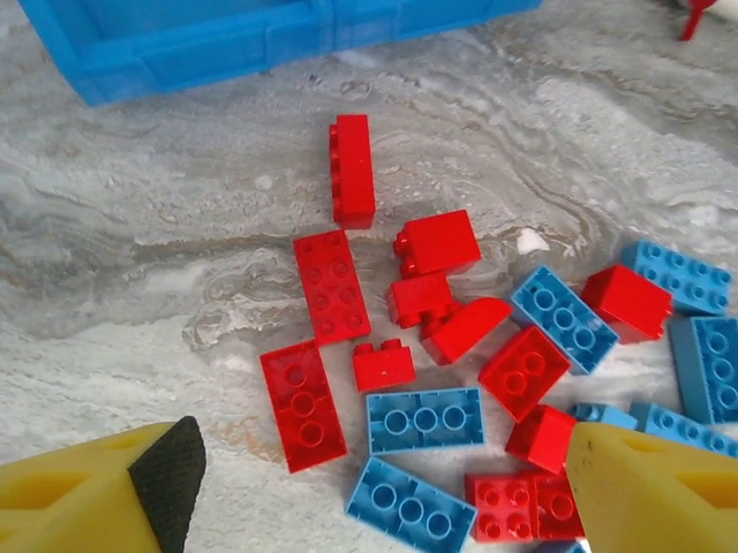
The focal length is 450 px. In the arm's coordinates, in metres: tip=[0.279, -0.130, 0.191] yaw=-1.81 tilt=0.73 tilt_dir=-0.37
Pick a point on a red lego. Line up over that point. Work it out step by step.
Red lego: pixel (306, 415)
Spot straight below the gripper: (348, 420)
Gap right in the picture ≈ -0.023 m
Gap up in the picture ≈ 0.004 m
Picture right, in the arm's axes = (cos(yaw), sin(yaw)) = (cos(-1.81), sin(-1.81)) = (-0.237, -0.972)
Picture up, in the arm's axes = (-sin(yaw), cos(yaw)) = (0.972, -0.237)
Move = gap right · picture right + gap up · picture up = -0.023 · (-0.237, -0.972) + 0.004 · (0.972, -0.237) = (0.009, 0.021) m
Target = tip + move = (0.279, -0.130) + (0.009, 0.021) = (0.288, -0.109) m
Length of the move = √(0.009² + 0.021²) = 0.023 m
Lined up already (within 0.02 m)? 0.023 ≥ 0.02, so no
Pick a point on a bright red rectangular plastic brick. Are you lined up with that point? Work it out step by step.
Bright red rectangular plastic brick: pixel (528, 365)
Spot straight below the gripper: (348, 420)
Gap right in the picture ≈ 0.104 m
Gap up in the picture ≈ 0.030 m
Picture right, in the arm's axes = (cos(yaw), sin(yaw)) = (cos(-1.81), sin(-1.81)) = (-0.237, -0.972)
Picture up, in the arm's axes = (-sin(yaw), cos(yaw)) = (0.972, -0.237)
Move = gap right · picture right + gap up · picture up = 0.104 · (-0.237, -0.972) + 0.030 · (0.972, -0.237) = (0.005, -0.108) m
Target = tip + move = (0.279, -0.130) + (0.005, -0.108) = (0.284, -0.238) m
Length of the move = √(0.005² + (-0.108)²) = 0.108 m
Lined up (within 0.02 m)? 0.108 ≥ 0.02, so no
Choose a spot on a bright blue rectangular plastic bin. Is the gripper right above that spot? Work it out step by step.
Bright blue rectangular plastic bin: pixel (117, 48)
Spot straight below the gripper: (348, 420)
Gap right in the picture ≈ -0.129 m
Gap up in the picture ≈ 0.194 m
Picture right, in the arm's axes = (cos(yaw), sin(yaw)) = (cos(-1.81), sin(-1.81)) = (-0.237, -0.972)
Picture up, in the arm's axes = (-sin(yaw), cos(yaw)) = (0.972, -0.237)
Move = gap right · picture right + gap up · picture up = -0.129 · (-0.237, -0.972) + 0.194 · (0.972, -0.237) = (0.219, 0.079) m
Target = tip + move = (0.279, -0.130) + (0.219, 0.079) = (0.498, -0.051) m
Length of the move = √(0.219² + 0.079²) = 0.233 m
Lined up (within 0.02 m)? 0.233 ≥ 0.02, so no
